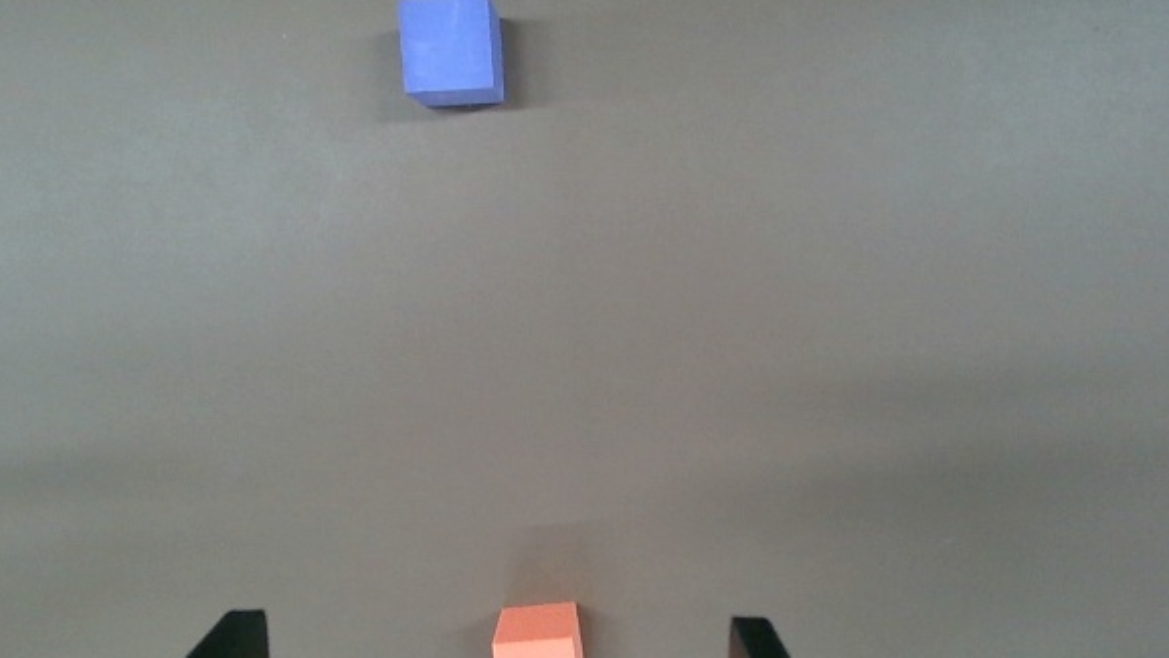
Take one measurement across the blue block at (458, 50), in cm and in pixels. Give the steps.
Real size ≈ 6.4 cm
Edges: (403, 54), (500, 47)
Size in pixels = sqrt((500 - 403)^2 + (54 - 47)^2) = 97 px
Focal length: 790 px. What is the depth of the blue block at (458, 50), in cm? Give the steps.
Distance from the camera = focal length * real size / size in pixels = 790 * 6.4 / 97 = 52.1 cm
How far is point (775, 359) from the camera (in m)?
0.588
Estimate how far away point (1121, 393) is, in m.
0.579
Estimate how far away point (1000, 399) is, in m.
0.585
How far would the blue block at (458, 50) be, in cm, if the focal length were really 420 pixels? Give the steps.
Distance from the camera = focal length * real size / size in pixels = 420 * 6.4 / 97 = 27.7 cm
